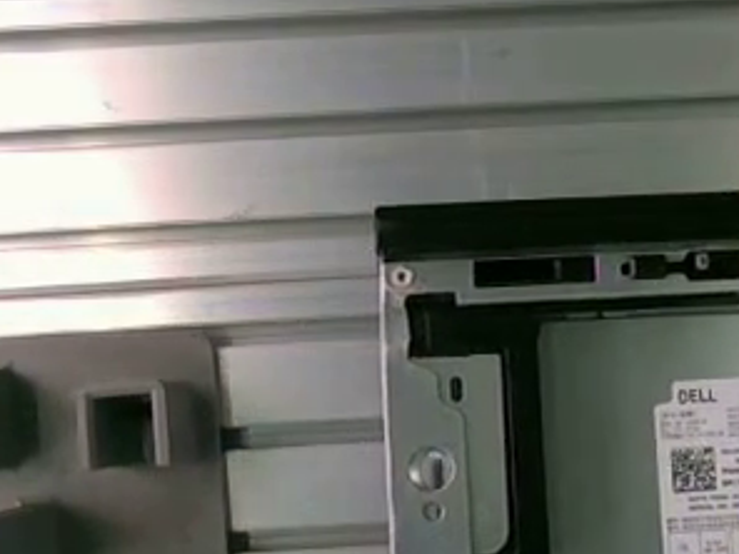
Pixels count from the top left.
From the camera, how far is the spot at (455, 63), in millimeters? 396 millimeters
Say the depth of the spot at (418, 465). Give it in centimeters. 20.7 centimeters
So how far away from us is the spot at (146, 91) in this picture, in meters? 0.399 meters
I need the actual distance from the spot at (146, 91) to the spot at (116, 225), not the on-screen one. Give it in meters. 0.054 meters
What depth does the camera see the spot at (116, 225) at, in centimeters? 39.3 centimeters
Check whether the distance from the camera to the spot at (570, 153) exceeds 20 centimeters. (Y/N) Y
